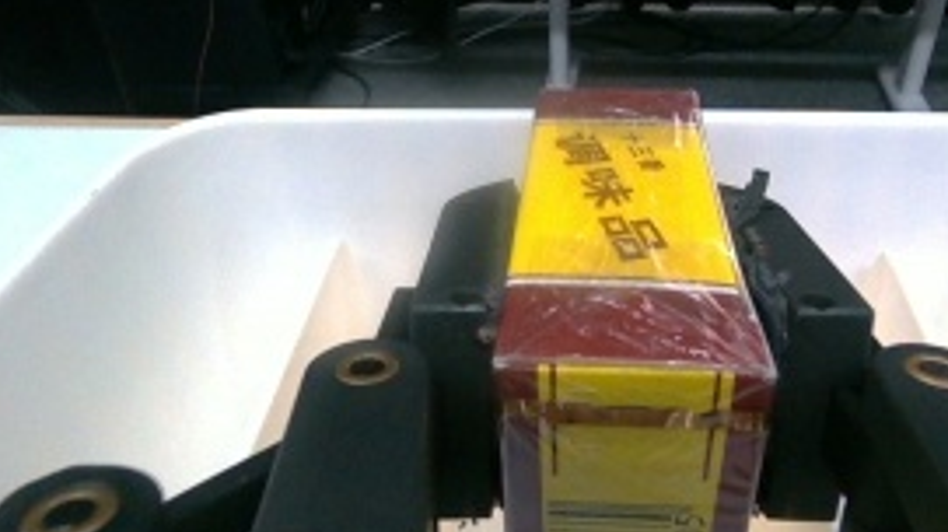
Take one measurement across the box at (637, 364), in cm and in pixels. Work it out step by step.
Actual size ≈ 2.3 cm
Opposite edges: (494, 364), (771, 364)
Size in pixels = 771 - 494 = 277 px
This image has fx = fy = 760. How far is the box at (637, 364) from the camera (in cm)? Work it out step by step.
Distance from the camera = focal length * actual size / size in pixels = 760 * 2.3 / 277 = 6.3 cm
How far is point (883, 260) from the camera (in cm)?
17.6
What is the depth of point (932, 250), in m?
0.18
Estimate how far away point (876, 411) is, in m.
0.07
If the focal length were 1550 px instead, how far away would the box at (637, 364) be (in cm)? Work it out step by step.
Distance from the camera = focal length * actual size / size in pixels = 1550 * 2.3 / 277 = 12.9 cm
